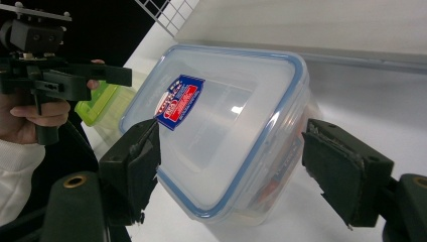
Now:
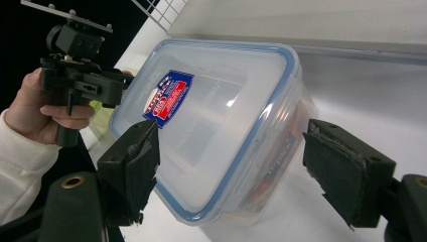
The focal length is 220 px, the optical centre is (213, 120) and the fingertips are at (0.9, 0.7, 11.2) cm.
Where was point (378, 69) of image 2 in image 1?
[380, 77]
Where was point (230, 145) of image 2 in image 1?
[241, 147]
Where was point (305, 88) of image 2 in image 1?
[312, 94]
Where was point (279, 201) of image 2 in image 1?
[285, 202]
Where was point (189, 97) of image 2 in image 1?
[200, 101]
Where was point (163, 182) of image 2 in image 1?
[175, 181]
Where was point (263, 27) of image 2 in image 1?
[270, 35]
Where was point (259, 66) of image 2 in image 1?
[268, 72]
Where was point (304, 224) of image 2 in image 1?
[309, 224]
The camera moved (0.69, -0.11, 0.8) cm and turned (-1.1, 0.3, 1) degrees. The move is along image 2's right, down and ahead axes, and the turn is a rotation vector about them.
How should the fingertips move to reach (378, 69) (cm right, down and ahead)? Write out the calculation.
Same point in image 1: (380, 77)
Lens distortion: small
Corrected for the turn = (380, 77) rotated by (1.1, -0.3, -1) degrees = (378, 70)
Parallax in y = 70 - 69 = 1 px, too small to triangulate
Estimated depth ≈ 16.4 cm
Right of the camera ≈ 12.5 cm
Down from the camera ≈ -3.9 cm
From the fingertips = (right, down, depth) - fingertips = (12.5, -3.9, 16.4) - (0.9, 0.7, 11.2) = (11.6, -4.6, 5.2) cm
Would the fingertips close on that exact spot? no
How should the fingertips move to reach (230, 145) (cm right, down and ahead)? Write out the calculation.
Same point in image 1: (241, 147)
Lens distortion: small
Corrected for the turn = (241, 147) rotated by (1.1, -0.3, -1) degrees = (240, 142)
Parallax in x = 240 - 230 = 10 px
Pixels from centre = 240 - 213 = 27 px
Depth = (focal length · move right - pixels from centre · move ahead) / parallax = (220 · 0.69 - 27 · 0.8) / 10 = (151.8 - 21.6) / 10 = 130.2 / 10 = 13.0 cm
Right of the camera = (x - centre x) · depth / focal length = (230 - 213) · 13.0 / 220 = 1.0 cm
Down from the camera = (y - centre y) · depth / focal length = (145 - 120) · 13.0 / 220 = 1.5 cm
From the fingertips = (right, down, depth) - fingertips = (1.0, 1.5, 13.0) - (0.9, 0.7, 11.2) = (0.1, 0.8, 1.8) cm
Would the fingertips close on that exact spot? maybe
